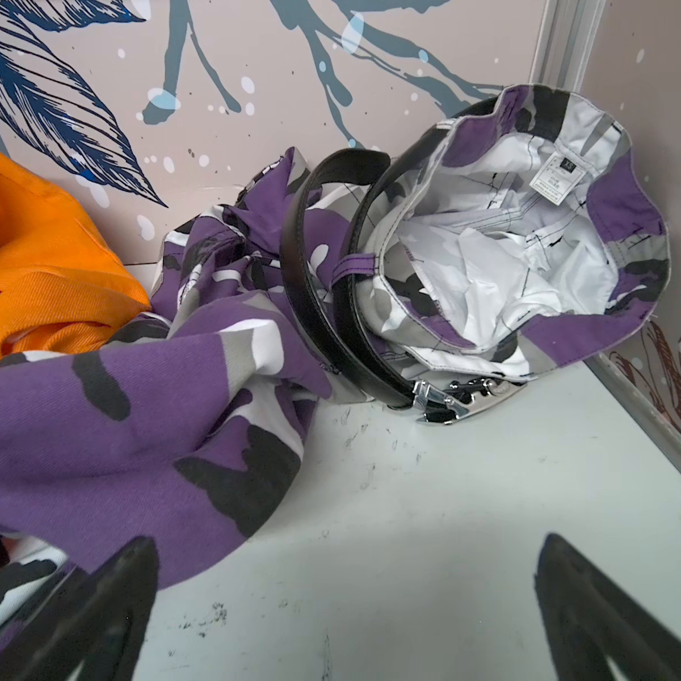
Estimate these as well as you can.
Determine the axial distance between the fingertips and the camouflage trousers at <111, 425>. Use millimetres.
48 millimetres
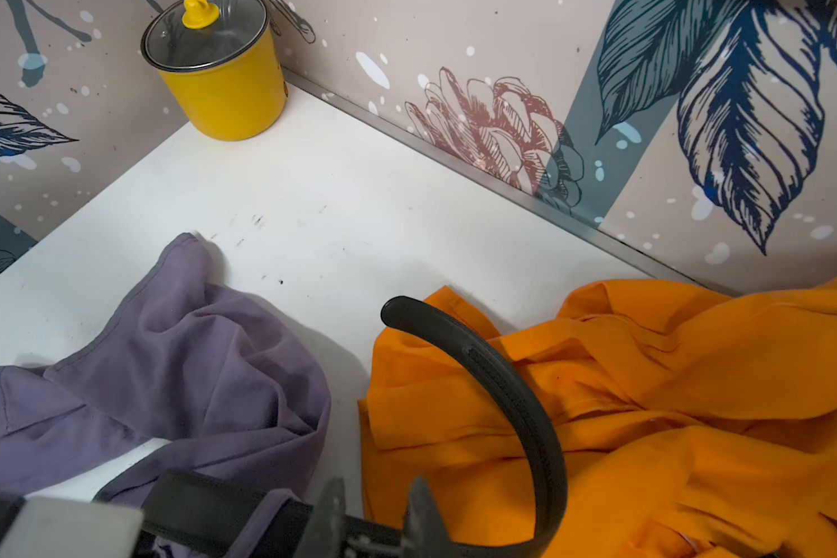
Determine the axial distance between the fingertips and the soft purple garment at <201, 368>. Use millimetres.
238 millimetres
